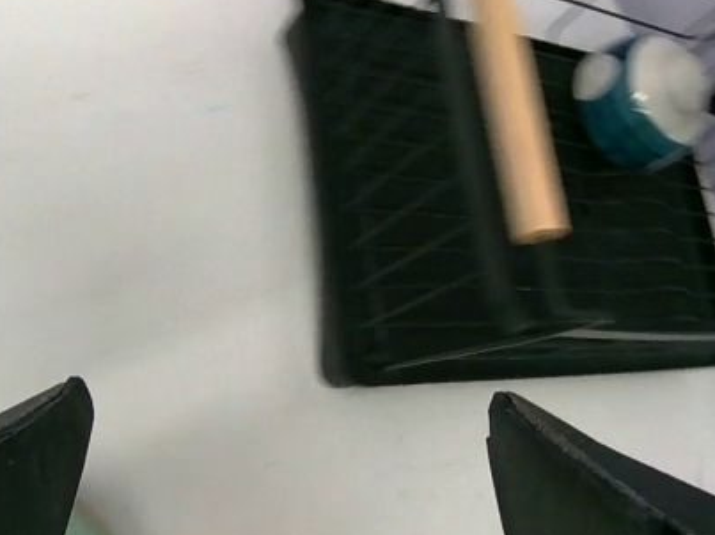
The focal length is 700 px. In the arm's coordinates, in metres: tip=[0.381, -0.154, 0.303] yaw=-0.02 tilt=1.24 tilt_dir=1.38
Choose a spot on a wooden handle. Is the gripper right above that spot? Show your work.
Wooden handle: pixel (527, 174)
Going straight down, the gripper lands at: (83, 493)
Offset right in the image ≈ 0.126 m
Offset up in the image ≈ 0.116 m
Image right, in the arm's axes = (cos(yaw), sin(yaw)) = (cos(-0.02), sin(-0.02)) = (1.000, -0.020)
Image up, in the arm's axes = (-sin(yaw), cos(yaw)) = (0.020, 1.000)
Move = offset right × image right + offset up × image up = 0.126 × (1.000, -0.020) + 0.116 × (0.020, 1.000) = (0.128, 0.113) m
New position = tip + move = (0.381, -0.154) + (0.128, 0.113) = (0.509, -0.041) m
Distance to move = √(0.128² + 0.113²) = 0.171 m
Lined up (within 0.02 m)? 0.171 ≥ 0.02, so no
